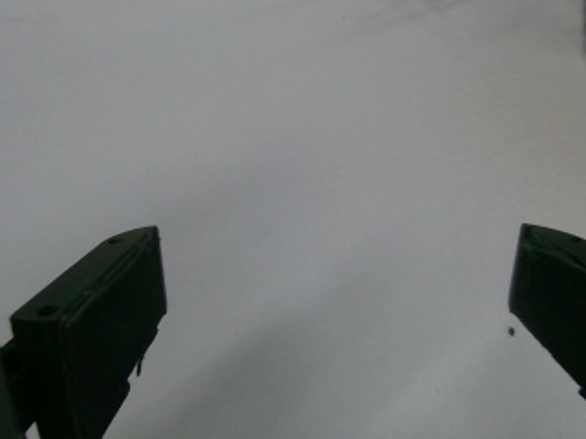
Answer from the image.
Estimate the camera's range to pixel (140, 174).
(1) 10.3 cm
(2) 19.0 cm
(2)
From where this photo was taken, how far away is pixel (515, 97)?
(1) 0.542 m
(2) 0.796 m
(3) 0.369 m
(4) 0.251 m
(4)
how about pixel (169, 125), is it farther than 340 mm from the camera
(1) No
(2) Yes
(1)
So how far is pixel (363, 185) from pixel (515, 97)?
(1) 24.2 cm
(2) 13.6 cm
(2)
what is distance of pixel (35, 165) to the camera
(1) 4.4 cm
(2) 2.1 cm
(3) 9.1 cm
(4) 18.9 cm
(4)
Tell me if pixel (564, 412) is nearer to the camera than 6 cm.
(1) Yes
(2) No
(2)
